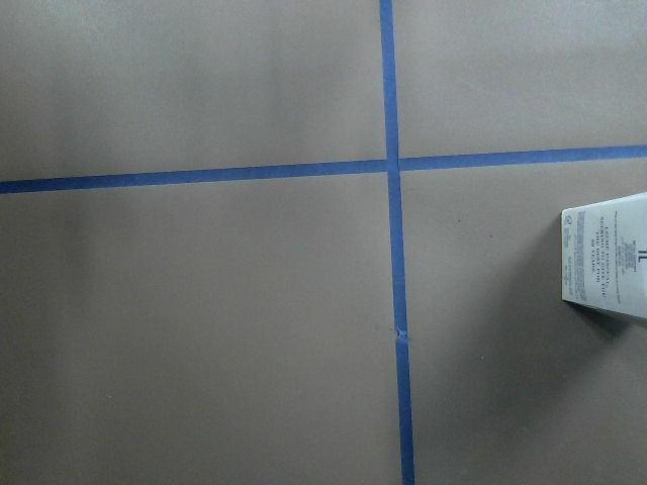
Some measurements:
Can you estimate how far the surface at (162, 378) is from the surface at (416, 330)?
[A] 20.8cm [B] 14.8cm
A
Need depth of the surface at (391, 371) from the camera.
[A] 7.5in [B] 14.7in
B
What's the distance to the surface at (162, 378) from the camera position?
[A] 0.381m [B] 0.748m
A
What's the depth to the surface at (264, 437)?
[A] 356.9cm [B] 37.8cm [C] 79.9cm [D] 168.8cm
B
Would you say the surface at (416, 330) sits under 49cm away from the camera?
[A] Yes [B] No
A
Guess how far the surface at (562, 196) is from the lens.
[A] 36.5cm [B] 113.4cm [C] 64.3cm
A
